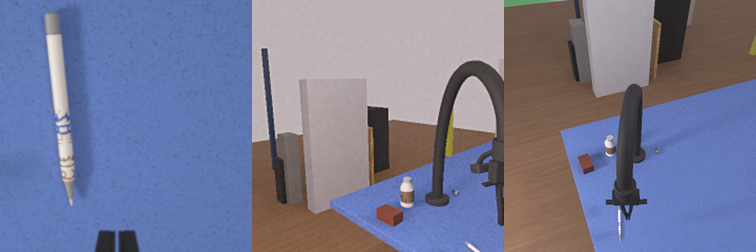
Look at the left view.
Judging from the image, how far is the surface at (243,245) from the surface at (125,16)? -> 18.3 cm
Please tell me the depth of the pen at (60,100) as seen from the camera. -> 20.2 cm
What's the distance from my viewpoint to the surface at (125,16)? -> 19.9 cm
